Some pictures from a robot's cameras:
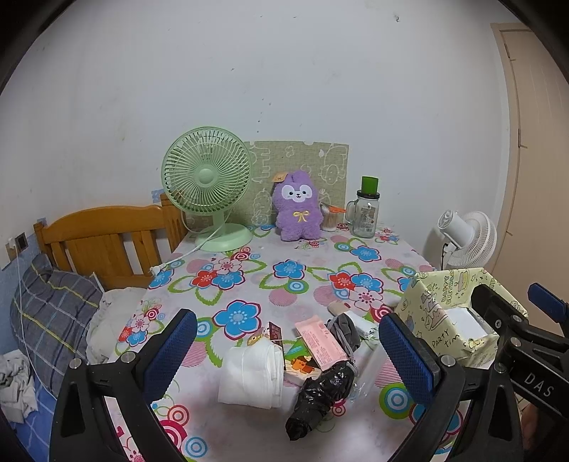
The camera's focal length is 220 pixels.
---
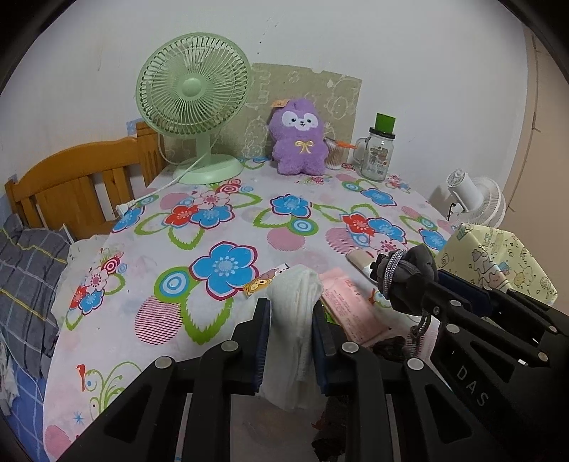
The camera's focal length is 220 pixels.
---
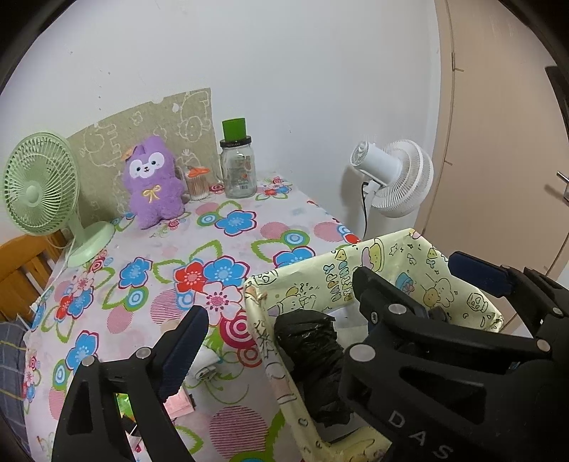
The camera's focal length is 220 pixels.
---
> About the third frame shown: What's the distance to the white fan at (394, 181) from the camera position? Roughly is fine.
roughly 0.62 m
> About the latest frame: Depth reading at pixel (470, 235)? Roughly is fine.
roughly 0.80 m
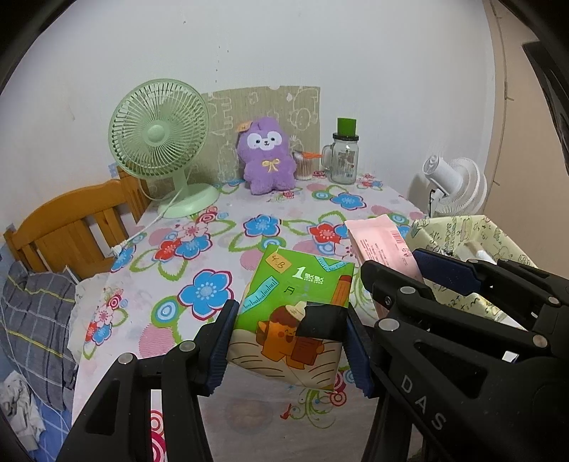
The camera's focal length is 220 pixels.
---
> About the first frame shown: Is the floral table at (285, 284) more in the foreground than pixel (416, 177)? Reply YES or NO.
YES
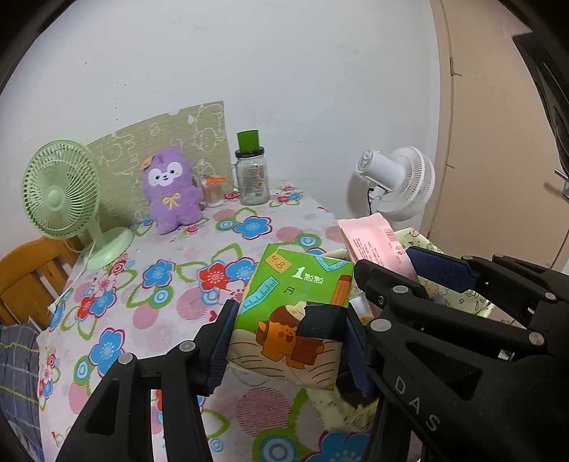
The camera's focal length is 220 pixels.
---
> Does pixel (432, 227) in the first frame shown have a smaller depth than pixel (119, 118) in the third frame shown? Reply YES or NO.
NO
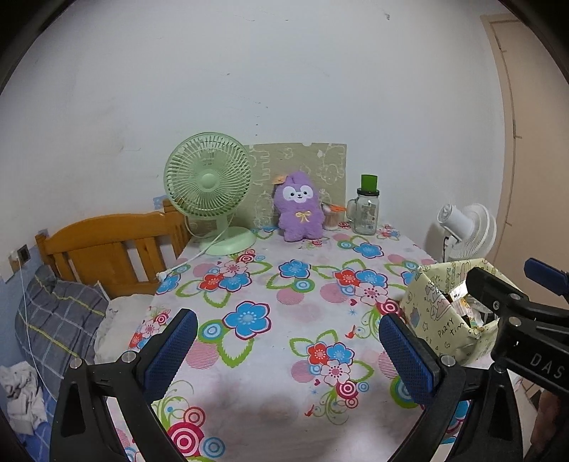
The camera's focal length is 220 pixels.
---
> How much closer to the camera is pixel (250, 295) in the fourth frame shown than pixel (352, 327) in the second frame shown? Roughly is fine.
0.07 m
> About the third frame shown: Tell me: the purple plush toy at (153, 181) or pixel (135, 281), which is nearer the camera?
pixel (135, 281)
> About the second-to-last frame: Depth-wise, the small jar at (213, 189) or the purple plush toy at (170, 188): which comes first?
the purple plush toy
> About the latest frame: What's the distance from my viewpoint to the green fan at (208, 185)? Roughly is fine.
roughly 0.45 m
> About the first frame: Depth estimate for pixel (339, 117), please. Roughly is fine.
roughly 0.61 m
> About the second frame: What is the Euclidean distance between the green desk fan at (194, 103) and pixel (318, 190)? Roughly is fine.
roughly 0.30 m
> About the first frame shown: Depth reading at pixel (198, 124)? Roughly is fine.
roughly 0.57 m
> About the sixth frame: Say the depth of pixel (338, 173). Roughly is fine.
roughly 0.71 m
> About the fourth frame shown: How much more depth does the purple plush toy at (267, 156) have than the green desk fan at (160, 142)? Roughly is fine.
roughly 0.18 m
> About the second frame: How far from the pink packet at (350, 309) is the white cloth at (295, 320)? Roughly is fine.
roughly 0.10 m
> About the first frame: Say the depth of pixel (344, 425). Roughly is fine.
roughly 0.19 m
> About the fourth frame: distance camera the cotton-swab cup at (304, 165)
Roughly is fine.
roughly 0.59 m
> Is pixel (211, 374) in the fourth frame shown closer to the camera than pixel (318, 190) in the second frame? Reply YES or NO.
YES
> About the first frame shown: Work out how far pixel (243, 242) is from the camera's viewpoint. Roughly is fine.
roughly 0.61 m
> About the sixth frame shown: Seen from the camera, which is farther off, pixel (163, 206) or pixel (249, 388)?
pixel (163, 206)
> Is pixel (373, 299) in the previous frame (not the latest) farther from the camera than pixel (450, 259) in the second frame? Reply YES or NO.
NO
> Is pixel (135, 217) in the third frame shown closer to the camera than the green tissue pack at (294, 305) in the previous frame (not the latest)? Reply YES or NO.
NO
